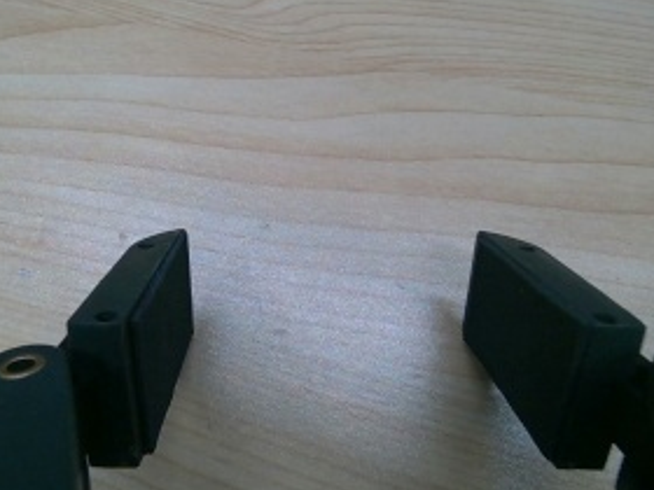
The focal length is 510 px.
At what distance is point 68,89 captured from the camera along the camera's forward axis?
136 millimetres

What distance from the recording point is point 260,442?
0.311 ft

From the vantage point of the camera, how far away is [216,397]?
0.098 metres

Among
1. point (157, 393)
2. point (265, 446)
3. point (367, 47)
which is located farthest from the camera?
point (367, 47)

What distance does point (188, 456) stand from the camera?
0.302 feet

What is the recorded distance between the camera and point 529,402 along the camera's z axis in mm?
78

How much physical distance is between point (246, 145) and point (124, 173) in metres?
0.032

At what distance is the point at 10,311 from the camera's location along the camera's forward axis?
0.339 ft

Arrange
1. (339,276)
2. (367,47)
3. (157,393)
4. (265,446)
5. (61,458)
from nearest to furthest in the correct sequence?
(61,458) → (157,393) → (265,446) → (339,276) → (367,47)

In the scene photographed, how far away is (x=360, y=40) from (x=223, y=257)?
0.274 feet

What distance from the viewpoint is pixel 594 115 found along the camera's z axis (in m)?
0.147

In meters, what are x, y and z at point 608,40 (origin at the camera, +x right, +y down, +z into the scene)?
(0.086, -0.063, 0.163)

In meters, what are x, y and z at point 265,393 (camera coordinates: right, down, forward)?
(-0.012, 0.029, 0.100)

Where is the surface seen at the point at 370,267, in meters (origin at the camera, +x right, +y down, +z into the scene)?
(0.010, 0.005, 0.117)

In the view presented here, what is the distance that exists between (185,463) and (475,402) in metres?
0.057

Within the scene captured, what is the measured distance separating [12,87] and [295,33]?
0.083 metres

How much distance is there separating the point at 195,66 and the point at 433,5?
0.259ft

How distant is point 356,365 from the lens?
0.104 meters

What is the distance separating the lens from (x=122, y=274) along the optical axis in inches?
2.99

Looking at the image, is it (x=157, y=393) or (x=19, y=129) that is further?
(x=19, y=129)

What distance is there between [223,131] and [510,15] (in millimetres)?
101

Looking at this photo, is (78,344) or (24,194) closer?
(78,344)

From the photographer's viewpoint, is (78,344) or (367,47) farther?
(367,47)
